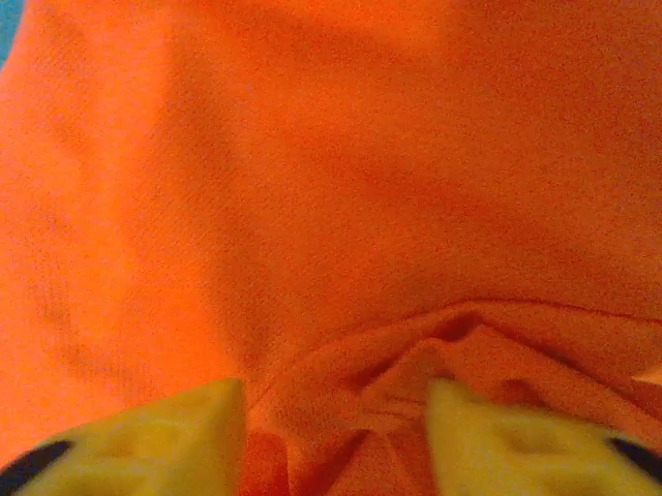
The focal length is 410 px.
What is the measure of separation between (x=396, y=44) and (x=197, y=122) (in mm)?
48

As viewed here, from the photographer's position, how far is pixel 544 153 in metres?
0.08

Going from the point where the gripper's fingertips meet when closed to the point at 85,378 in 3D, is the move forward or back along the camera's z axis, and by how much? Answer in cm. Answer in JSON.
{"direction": "forward", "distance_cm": 3.0}

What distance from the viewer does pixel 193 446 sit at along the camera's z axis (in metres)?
0.06

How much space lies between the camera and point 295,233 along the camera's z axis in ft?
0.32

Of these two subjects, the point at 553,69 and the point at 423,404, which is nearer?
the point at 553,69

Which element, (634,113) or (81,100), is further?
(81,100)

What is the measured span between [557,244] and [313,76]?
2.45 inches

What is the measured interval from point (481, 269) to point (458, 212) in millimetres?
13

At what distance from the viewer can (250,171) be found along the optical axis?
0.313 ft

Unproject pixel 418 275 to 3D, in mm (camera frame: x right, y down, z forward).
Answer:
(19, 7, 92)

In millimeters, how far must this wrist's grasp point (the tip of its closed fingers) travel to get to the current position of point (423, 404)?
21

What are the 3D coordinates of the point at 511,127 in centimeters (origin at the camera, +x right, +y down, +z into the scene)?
(3.4, -2.3, 7.9)

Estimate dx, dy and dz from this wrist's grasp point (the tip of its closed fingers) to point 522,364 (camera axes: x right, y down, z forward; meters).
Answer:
(0.038, -0.011, -0.012)

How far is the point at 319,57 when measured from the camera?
0.09m

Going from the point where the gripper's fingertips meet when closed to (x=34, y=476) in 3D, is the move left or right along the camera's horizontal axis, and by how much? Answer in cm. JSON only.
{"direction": "left", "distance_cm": 4.2}

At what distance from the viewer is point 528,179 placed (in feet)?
0.26

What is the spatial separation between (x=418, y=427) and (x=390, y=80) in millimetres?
78

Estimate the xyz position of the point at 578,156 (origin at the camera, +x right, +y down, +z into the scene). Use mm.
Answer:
(47, -17, 77)

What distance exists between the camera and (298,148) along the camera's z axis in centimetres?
9.3

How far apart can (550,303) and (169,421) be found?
80mm

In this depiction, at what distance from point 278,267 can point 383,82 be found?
0.05m

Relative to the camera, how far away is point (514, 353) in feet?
0.27

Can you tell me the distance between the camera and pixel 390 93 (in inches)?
3.31
